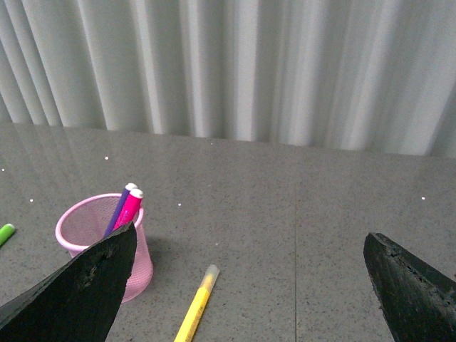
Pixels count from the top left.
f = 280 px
[request] For the next grasp on the purple pen at (118,210), shift left or shift right?
[reply] Left.
[request] How far ahead of your fingertips is the pink cup at (78,226), counting only the way the gripper faces?
[reply] 17.6 cm.
[request] how much do we shift the wrist sideways to center the fingers on the yellow marker at (196,306)
[reply] 4.3 cm left.
[request] Would the gripper still be short of the purple pen at (118,210) after advancing 13 cm in the direction it points?
[reply] Yes.
[request] Quick one: lateral offset from the jaws to the pink cup at (78,226)?
[reply] 18.1 cm left.
